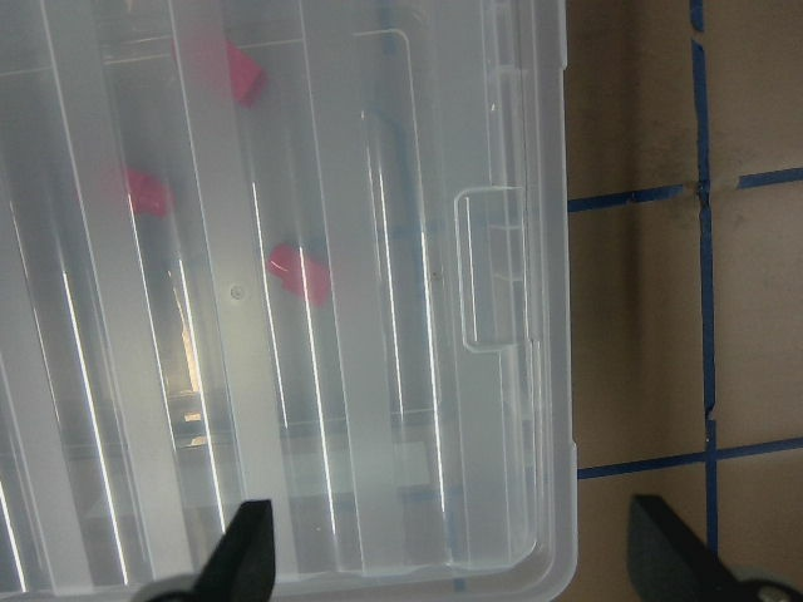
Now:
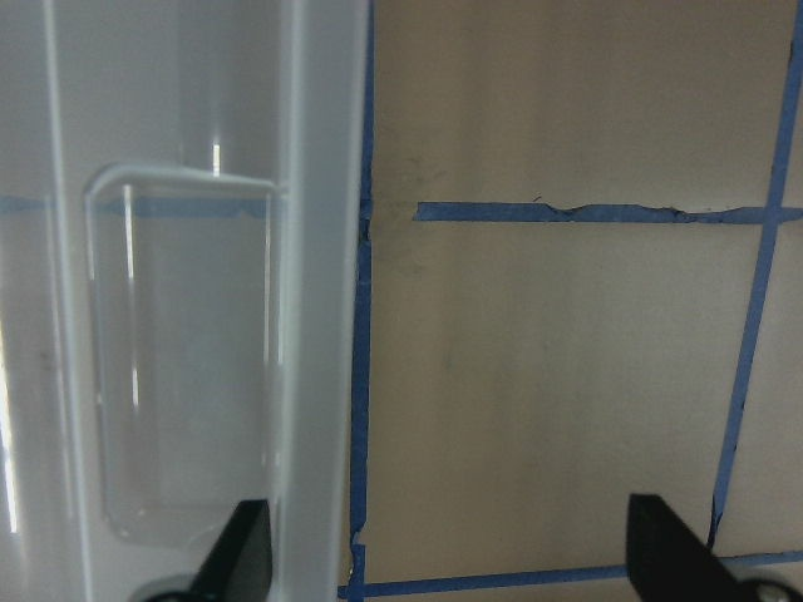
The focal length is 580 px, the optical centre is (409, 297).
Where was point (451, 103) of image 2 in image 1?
[756, 109]
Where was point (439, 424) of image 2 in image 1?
[762, 327]
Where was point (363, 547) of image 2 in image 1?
[713, 422]
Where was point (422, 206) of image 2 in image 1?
[741, 178]
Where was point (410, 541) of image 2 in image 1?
[746, 415]
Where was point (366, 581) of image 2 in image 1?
[717, 448]
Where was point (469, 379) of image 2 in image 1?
[781, 293]
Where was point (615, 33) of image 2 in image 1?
out of view
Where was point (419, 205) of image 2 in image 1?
[740, 178]
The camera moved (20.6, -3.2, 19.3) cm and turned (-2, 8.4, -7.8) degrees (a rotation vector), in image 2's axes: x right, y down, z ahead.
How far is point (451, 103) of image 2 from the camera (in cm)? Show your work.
Same point in image 1: (756, 109)
Lens distortion: small
With the camera's turn undone = (756, 109) rotated by (2, -8.4, 7.8) degrees = (674, 142)
Shift in x = 674 - 451 = 223 px
Pixels from centre = 674 - 409 = 265 px
Depth = (focal length * move right - pixels from centre * move ahead) / shift = (580 * 20.6 - 265 * 19.3) / 223 = (11948 - 5114.5) / 223 = 6833.5 / 223 = 30.6 cm
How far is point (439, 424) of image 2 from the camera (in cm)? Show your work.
Same point in image 1: (762, 327)
Lens distortion: small
With the camera's turn undone = (762, 327) rotated by (2, -8.4, 7.8) degrees = (649, 344)
Shift in x = 649 - 439 = 210 px
Pixels from centre = 649 - 409 = 240 px
Depth = (focal length * move right - pixels from centre * move ahead) / shift = (580 * 20.6 - 240 * 19.3) / 210 = (11948 - 4632) / 210 = 7316 / 210 = 34.8 cm
